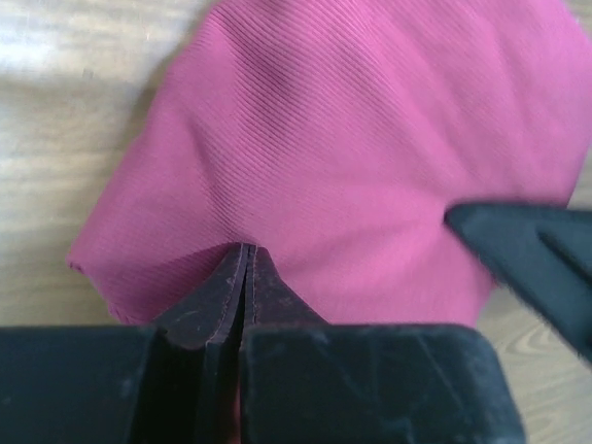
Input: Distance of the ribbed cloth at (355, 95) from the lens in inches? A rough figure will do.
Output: 6 inches
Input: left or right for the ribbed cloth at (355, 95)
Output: Right
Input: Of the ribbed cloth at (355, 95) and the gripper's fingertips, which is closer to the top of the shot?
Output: The ribbed cloth at (355, 95)
